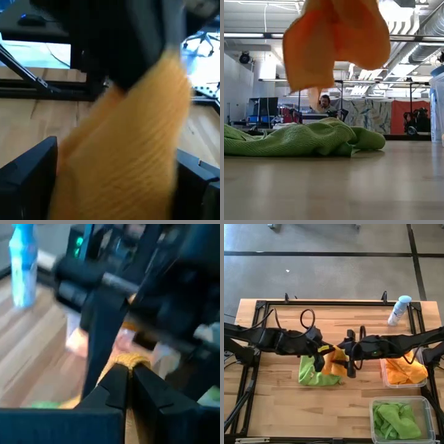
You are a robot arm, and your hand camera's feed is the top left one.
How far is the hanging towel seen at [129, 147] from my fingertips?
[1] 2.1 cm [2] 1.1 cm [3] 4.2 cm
3
